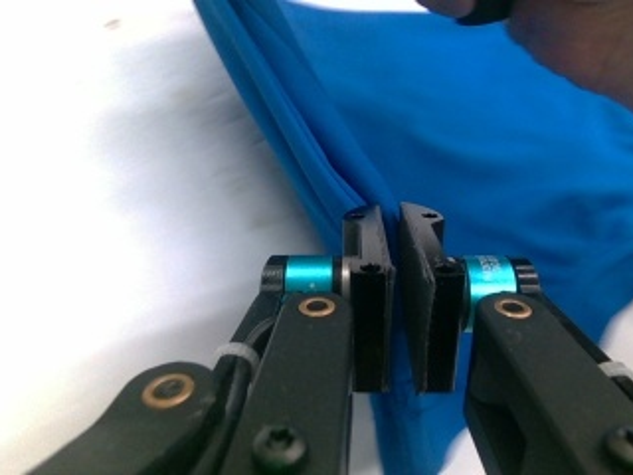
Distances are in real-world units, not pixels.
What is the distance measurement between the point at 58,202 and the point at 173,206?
0.111 feet

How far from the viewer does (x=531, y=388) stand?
54 millimetres

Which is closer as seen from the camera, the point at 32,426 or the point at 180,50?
the point at 32,426

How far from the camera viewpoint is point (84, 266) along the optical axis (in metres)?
0.13

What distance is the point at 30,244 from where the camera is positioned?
0.435 ft

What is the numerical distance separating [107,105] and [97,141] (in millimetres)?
19

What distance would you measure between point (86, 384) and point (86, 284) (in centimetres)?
2.9

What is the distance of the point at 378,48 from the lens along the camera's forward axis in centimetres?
23.5

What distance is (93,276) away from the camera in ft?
0.43

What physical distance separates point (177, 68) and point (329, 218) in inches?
4.45

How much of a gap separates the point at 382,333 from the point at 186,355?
6.7 cm

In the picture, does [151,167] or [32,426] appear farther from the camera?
[151,167]

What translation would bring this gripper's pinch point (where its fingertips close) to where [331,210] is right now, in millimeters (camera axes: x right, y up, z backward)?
(-15, 10, -13)

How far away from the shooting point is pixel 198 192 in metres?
0.16

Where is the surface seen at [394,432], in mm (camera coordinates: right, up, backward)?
(18, -46, -99)

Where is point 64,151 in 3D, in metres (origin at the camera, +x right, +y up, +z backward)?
(-0.085, 0.029, -0.153)

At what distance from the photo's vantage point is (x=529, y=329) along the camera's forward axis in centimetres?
6.6

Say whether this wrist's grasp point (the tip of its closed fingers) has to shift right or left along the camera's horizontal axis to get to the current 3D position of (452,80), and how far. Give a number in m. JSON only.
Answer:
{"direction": "right", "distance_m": 0.058}

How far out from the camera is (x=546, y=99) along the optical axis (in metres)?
0.26

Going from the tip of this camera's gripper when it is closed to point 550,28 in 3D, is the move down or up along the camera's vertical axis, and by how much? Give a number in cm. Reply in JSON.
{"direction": "up", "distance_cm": 7.2}

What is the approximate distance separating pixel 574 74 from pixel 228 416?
153 mm

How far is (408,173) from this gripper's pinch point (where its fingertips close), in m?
0.09

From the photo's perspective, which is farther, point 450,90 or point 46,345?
point 450,90

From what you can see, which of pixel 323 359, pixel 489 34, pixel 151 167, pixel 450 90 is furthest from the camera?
pixel 489 34

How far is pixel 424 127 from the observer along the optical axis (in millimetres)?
205

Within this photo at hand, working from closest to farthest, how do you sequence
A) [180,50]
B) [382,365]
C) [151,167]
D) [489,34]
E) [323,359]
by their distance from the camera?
[323,359]
[382,365]
[151,167]
[180,50]
[489,34]

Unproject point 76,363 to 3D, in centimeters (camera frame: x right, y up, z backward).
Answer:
(-6.3, -3.3, -11.8)
